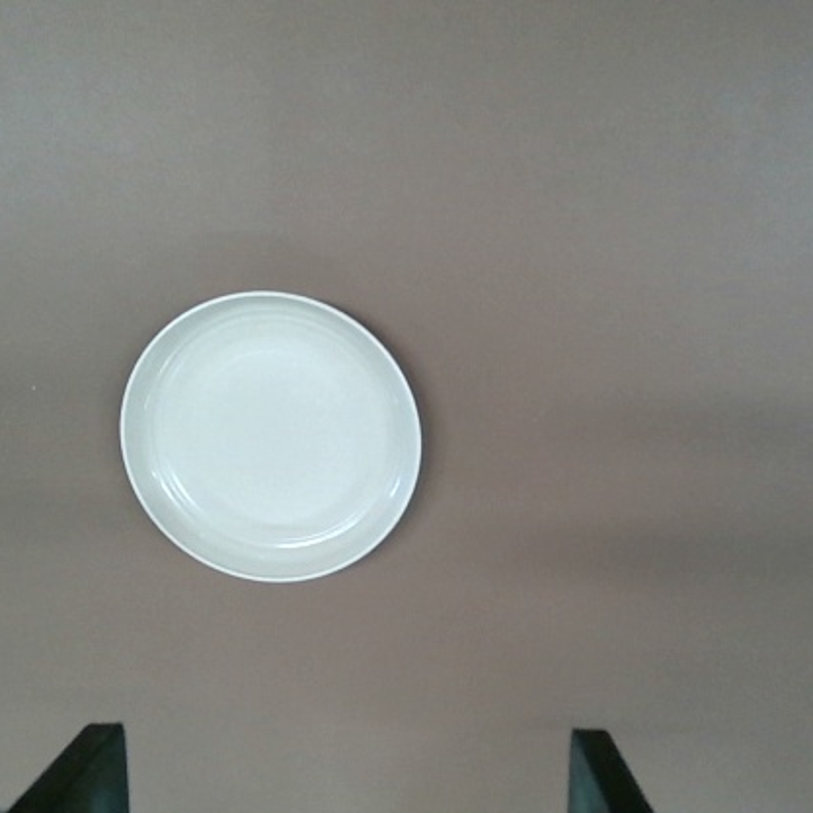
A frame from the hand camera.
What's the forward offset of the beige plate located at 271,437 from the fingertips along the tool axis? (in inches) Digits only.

14.4

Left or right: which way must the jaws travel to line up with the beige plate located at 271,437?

left

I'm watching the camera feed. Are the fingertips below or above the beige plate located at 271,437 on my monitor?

below

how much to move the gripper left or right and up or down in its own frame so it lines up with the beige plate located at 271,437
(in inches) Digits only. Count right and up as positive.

(-3.0, 1.6)

